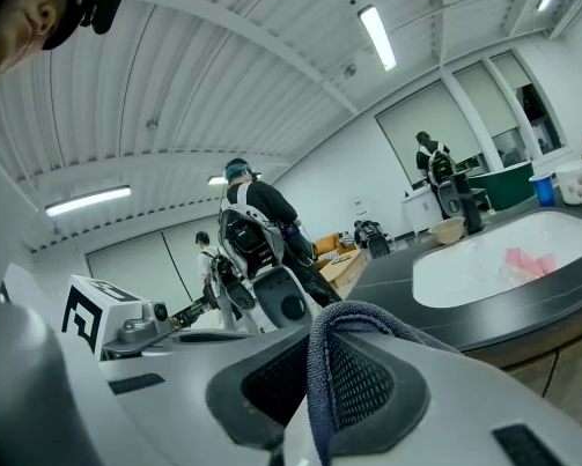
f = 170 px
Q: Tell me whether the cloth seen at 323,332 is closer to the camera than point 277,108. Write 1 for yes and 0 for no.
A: 1
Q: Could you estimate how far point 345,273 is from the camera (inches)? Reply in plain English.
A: The depth of point 345,273 is 74.2in.
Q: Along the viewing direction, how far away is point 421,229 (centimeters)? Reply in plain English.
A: Point 421,229 lies at roughly 255.2cm from the camera.
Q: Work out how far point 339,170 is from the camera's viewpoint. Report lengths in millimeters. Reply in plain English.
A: Point 339,170 lies at roughly 3746mm from the camera.
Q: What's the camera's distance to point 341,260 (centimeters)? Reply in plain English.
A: Seen from the camera, point 341,260 lies at a depth of 228.7cm.
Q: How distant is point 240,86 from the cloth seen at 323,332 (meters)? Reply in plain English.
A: Going straight from the cloth seen at 323,332 to point 240,86 covers 2.626m.
